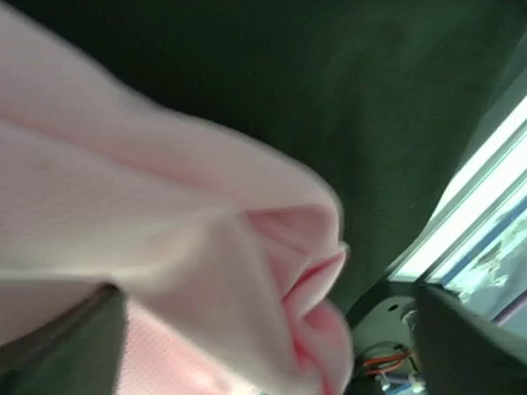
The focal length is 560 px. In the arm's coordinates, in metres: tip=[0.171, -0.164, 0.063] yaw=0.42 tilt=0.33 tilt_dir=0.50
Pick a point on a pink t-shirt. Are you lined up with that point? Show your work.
Pink t-shirt: pixel (22, 208)
Spot straight below the gripper: (264, 302)
Error right in the image ≈ -0.048 m
Error up in the image ≈ 0.043 m
Image right, in the arm's axes = (cos(yaw), sin(yaw)) = (cos(0.42), sin(0.42)) = (0.913, 0.408)
Image up, in the arm's axes = (-sin(yaw), cos(yaw)) = (-0.408, 0.913)
Move = error right × image right + error up × image up = -0.048 × (0.913, 0.408) + 0.043 × (-0.408, 0.913) = (-0.061, 0.020) m
Target = tip + move = (0.171, -0.164) + (-0.061, 0.020) = (0.110, -0.144) m
Length of the move = √((-0.061)² + 0.020²) = 0.064 m
Lined up (within 0.02 m)? 0.064 ≥ 0.02, so no
